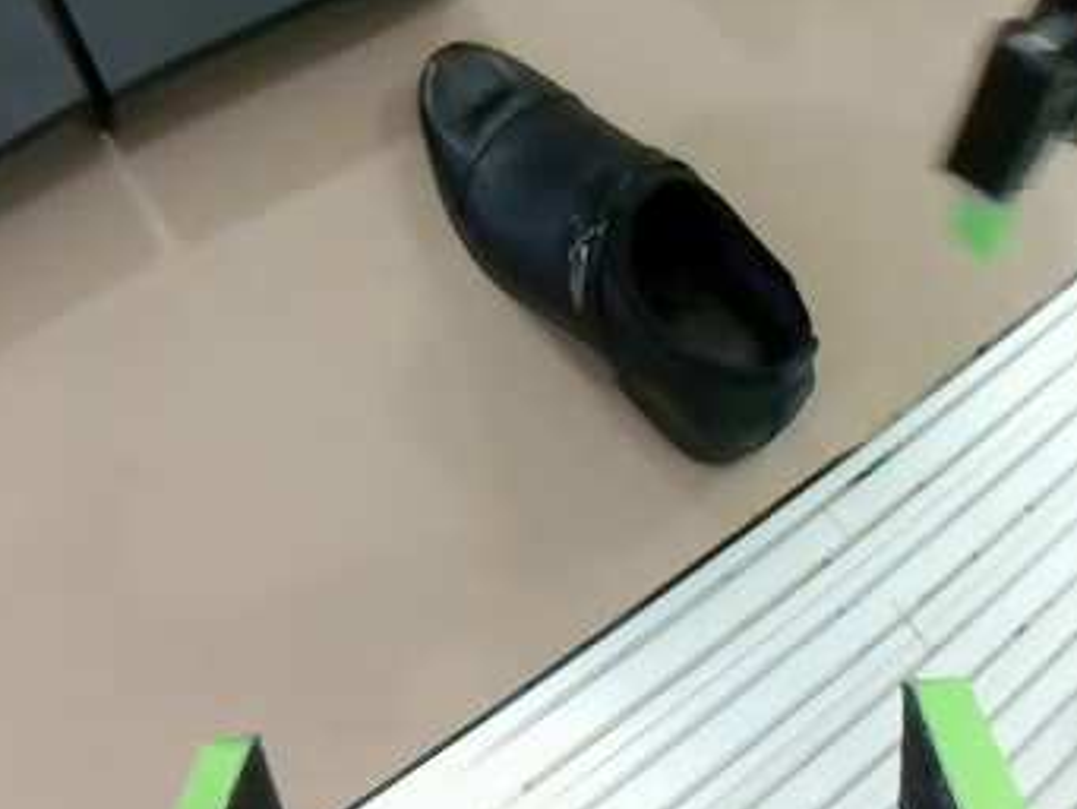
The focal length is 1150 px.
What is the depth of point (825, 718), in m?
0.689
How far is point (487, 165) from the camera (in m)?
0.572
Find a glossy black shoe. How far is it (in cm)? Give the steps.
Location: (592, 225)
Opposite edges: (544, 312), (679, 162)
Size in pixels = sqrt((679 - 544)^2 + (312 - 162)^2) = 202 px
Real size: about 9.9 cm
Distance from the camera = focal length * real size / size in pixels = 1150 * 9.9 / 202 = 56.4 cm
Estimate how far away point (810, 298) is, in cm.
62.3
